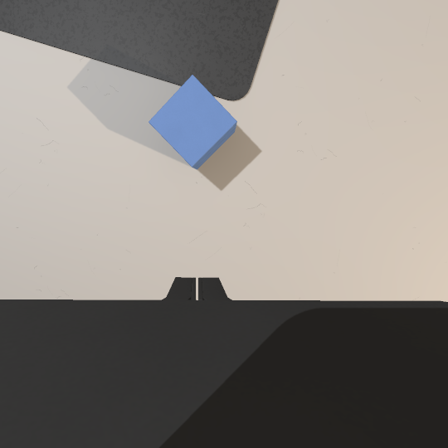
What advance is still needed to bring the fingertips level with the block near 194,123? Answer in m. 0.094 meters along the approach axis.
